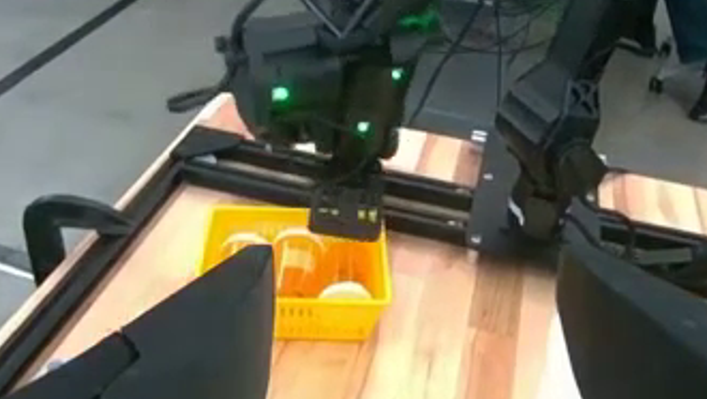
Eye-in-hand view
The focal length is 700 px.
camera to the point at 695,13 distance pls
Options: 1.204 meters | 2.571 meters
2.571 meters
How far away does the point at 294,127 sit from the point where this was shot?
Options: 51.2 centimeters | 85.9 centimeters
51.2 centimeters
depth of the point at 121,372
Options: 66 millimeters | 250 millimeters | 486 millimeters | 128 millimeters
66 millimeters
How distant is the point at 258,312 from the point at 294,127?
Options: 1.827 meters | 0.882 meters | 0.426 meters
0.426 meters
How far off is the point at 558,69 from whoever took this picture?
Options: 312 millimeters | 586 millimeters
586 millimeters
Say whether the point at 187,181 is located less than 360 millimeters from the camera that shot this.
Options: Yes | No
No
